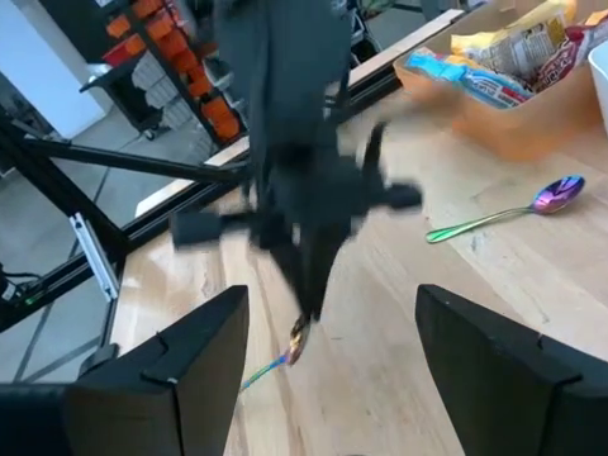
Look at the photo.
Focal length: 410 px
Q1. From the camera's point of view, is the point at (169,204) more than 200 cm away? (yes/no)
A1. no

